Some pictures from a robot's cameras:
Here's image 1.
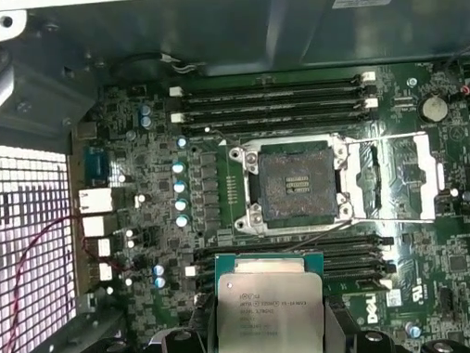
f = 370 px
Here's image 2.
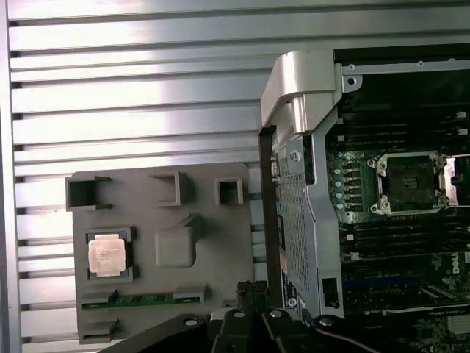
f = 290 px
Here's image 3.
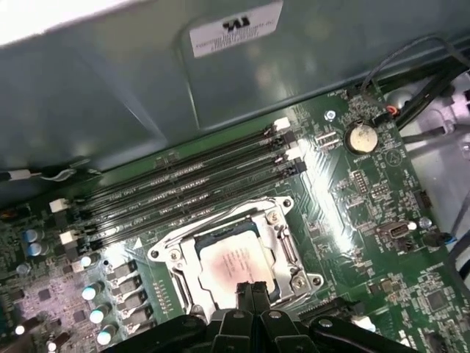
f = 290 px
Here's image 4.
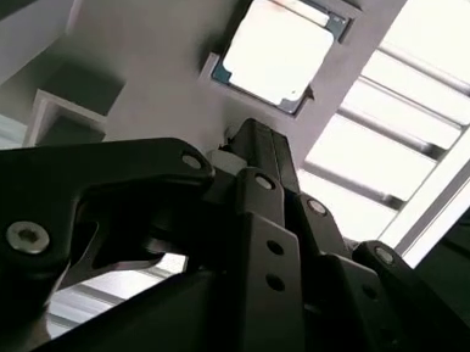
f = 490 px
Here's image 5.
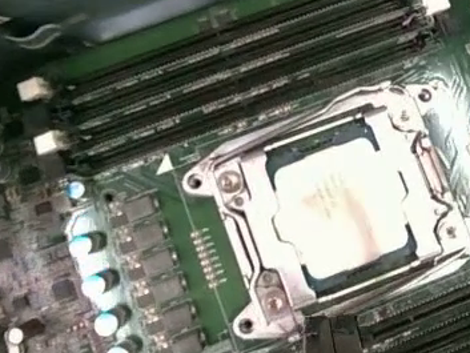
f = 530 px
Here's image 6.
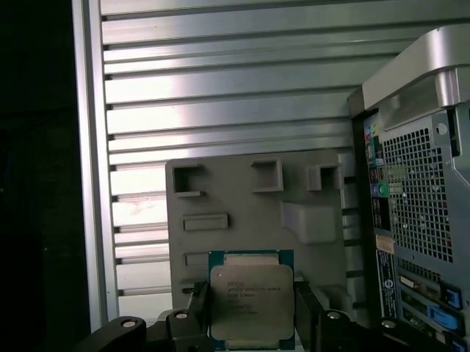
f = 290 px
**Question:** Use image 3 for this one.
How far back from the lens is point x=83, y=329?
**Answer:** 18.5 centimetres.

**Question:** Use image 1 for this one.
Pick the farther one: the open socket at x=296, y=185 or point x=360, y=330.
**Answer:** The open socket at x=296, y=185.

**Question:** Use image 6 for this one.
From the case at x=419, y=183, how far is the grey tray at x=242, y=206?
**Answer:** 19.0 centimetres.

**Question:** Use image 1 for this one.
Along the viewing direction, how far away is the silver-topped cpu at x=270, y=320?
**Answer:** 14.9 centimetres.

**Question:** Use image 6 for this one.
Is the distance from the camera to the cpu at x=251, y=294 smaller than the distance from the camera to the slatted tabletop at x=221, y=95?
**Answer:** Yes.

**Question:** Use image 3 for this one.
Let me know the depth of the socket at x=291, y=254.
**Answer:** 19.1 centimetres.

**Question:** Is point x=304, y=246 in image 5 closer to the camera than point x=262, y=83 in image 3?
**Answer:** No.

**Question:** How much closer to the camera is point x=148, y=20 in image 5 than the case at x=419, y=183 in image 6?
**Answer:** 5.6 centimetres.

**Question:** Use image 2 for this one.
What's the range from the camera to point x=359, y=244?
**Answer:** 34.6 centimetres.

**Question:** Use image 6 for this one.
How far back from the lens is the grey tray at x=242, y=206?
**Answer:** 36.5 centimetres.

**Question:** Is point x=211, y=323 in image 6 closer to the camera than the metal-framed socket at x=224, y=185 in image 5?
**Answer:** Yes.

